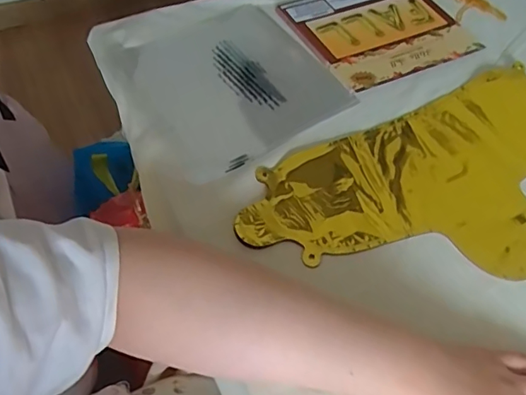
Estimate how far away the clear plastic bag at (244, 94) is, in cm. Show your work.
Edge pixels: (184, 176), (349, 90)
Physical span: about 20.2 cm
Span in pixels = sqrt((349 - 184)^2 + (176 - 90)^2) = 186 px
Focal length: about 510 px
Depth = focal length * physical span / span in pixels = 510 * 20.2 / 186 = 55.4 cm
